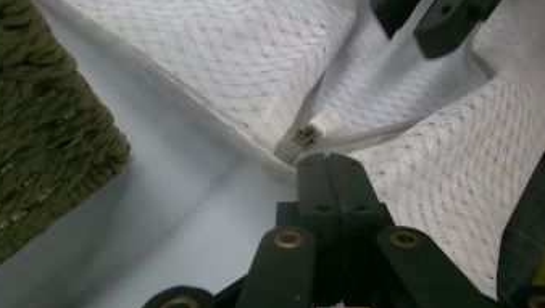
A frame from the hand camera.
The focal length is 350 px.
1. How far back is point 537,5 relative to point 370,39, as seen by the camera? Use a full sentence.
Measured from the camera, point 537,5 sits behind point 370,39 by 0.040 m.
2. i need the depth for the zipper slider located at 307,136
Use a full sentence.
The zipper slider located at 307,136 has a depth from the camera of 0.137 m.
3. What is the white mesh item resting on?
A pale, smooth surface.
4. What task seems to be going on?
The gripper seems to be working the zipper on a white mesh item.
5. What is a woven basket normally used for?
It is used for holding or storing things.
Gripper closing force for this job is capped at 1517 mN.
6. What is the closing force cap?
1517 mN
